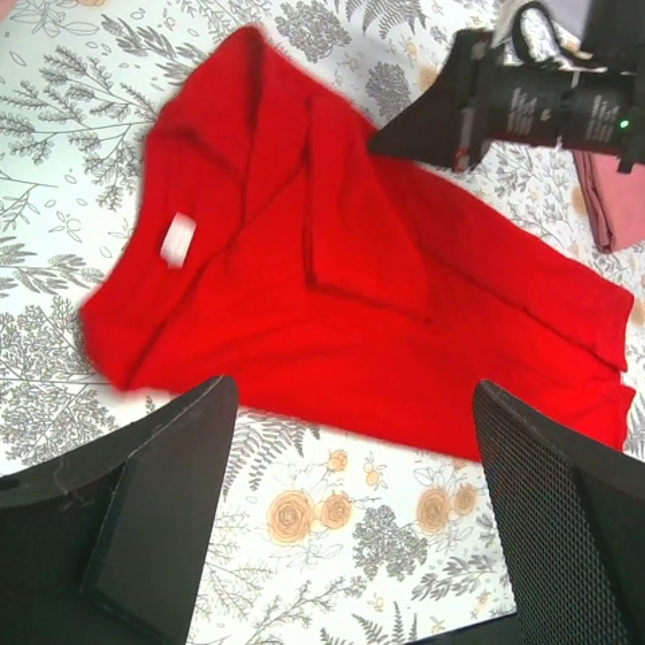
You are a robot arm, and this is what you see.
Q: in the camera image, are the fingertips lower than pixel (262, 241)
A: Yes.
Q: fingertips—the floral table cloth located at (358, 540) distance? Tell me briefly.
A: Around 31.8cm, I'd say.
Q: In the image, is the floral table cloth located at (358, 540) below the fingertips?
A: Yes.
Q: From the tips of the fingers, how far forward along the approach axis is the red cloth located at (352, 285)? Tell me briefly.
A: 21.9cm ahead.
